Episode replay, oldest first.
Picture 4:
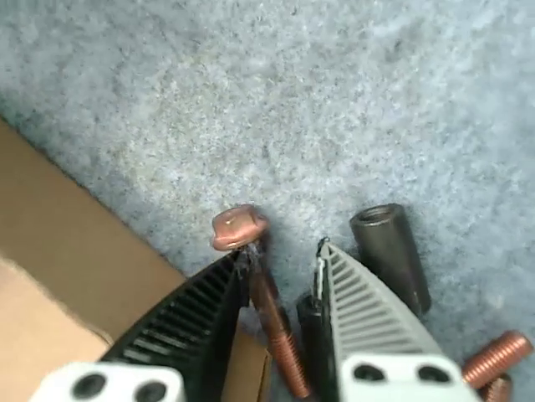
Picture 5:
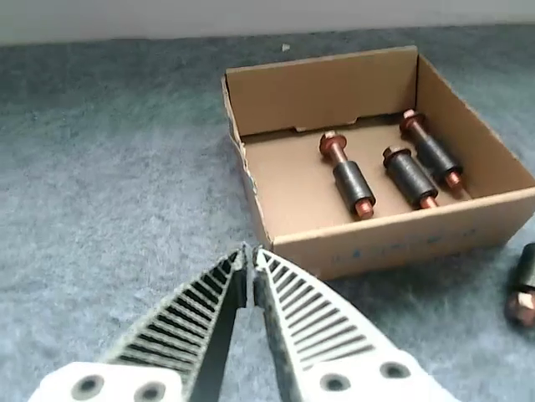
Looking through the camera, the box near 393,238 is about 19.7 cm away.
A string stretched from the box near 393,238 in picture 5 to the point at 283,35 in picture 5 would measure 29.9 cm.
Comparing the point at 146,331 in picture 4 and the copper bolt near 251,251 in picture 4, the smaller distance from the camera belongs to the point at 146,331 in picture 4.
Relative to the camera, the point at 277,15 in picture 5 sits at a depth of 40.3 cm.
